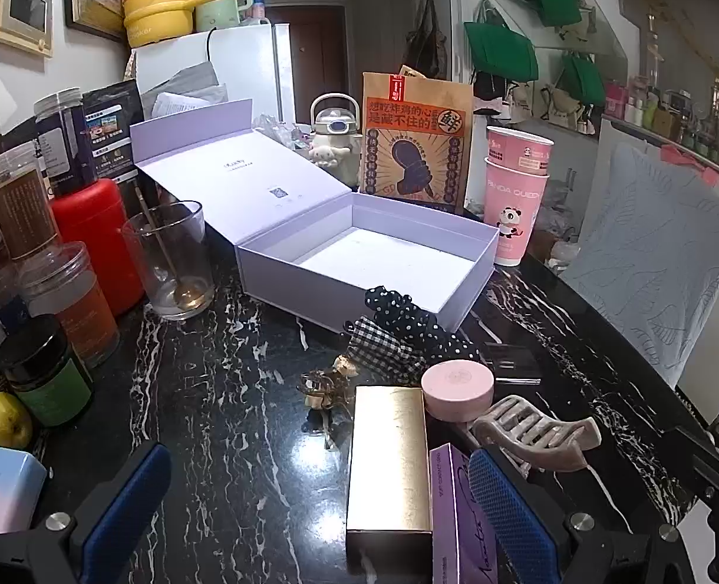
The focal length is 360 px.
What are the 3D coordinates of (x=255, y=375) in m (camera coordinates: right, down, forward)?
(-0.087, 0.069, 0.288)

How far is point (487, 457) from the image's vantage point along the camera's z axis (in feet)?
0.318

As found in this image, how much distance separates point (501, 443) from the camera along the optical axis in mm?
182

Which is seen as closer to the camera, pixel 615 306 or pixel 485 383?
pixel 485 383

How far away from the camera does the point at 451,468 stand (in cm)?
17.4

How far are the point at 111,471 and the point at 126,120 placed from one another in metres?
0.438

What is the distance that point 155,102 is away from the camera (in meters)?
0.591

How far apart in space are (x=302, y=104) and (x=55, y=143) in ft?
12.931

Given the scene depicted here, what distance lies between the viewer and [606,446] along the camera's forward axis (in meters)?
0.226

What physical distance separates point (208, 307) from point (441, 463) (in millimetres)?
294

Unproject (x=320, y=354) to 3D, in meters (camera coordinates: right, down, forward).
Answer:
(-0.034, 0.055, 0.313)

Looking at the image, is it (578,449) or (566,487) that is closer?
(578,449)

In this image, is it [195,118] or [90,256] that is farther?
[195,118]

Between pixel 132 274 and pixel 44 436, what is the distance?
0.680 ft

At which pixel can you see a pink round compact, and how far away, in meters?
(457,391), 0.217 meters

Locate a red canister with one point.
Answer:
[101,247]

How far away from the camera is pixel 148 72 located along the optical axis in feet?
2.769

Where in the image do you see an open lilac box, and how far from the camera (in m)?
(466, 289), 0.332 m

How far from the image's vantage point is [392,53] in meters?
2.589

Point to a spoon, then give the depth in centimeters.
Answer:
(188, 295), 34.0 centimeters

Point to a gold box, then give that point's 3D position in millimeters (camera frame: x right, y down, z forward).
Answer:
(389, 465), at (19, 94, 182)

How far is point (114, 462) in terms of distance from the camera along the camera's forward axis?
200mm

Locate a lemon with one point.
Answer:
(3,421)
